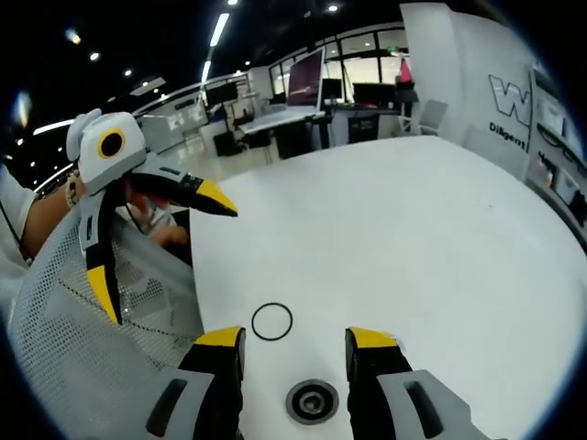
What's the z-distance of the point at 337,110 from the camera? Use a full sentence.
The distance from the camera to the point at 337,110 is 155.2 centimetres.
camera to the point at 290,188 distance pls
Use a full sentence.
The distance from the camera to the point at 290,188 is 39.4 centimetres.
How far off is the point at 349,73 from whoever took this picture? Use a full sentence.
In camera coordinates, the point at 349,73 has a depth of 229.6 centimetres.
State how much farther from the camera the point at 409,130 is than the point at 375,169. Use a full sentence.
Along the viewing axis, the point at 409,130 lies beyond the point at 375,169 by 120.3 centimetres.
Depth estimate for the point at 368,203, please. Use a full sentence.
The range from the camera to the point at 368,203 is 32.4 centimetres.
